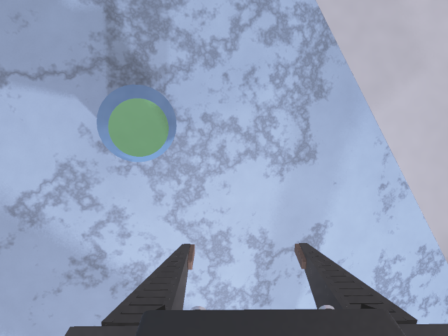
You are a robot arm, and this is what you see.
Does the point at column 349, row 158 lie farther from the camera than the bottle at pixel column 136, row 123?
A. Yes
B. No
A
Does the point at column 285, row 31 lie farther from the camera than the point at column 408, row 123?
A. Yes
B. No
B
Does the point at column 113, row 248 lie farther from the camera than the point at column 392, row 48?
A. No
B. Yes
A
Does the point at column 74, row 69 lie farther from the camera than the point at column 308, row 284?
A. Yes
B. No
B
